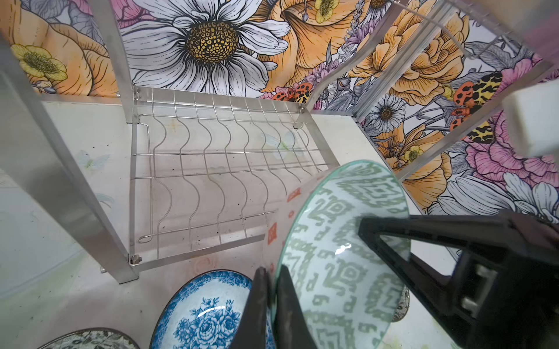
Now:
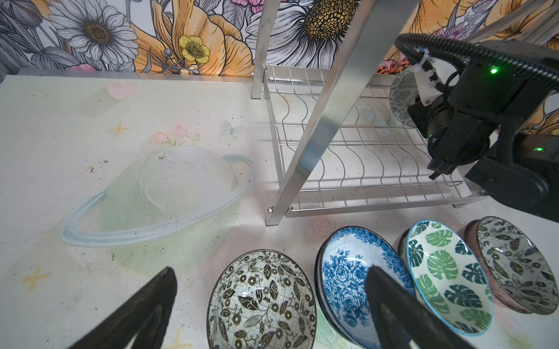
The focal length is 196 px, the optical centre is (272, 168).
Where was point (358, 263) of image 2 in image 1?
[229, 310]
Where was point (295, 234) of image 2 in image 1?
[163, 286]
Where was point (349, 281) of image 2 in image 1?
[216, 336]
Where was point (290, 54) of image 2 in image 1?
[178, 76]
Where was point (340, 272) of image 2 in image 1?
[205, 328]
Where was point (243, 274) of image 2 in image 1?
out of view
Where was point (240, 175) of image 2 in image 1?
hidden
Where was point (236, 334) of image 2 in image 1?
out of view
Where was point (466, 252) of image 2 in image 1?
hidden
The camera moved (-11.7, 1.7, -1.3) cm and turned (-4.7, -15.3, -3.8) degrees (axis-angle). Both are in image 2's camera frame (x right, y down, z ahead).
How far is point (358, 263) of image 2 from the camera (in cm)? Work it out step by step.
Same point in image 1: (229, 310)
Lens distortion: small, but non-square pixels can throw off triangulation
Depth by eye ≈ 27.5 cm
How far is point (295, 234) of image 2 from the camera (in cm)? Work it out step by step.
Same point in image 1: (163, 286)
Lens distortion: small, but non-square pixels can throw off triangulation
Depth by eye ≈ 31.2 cm
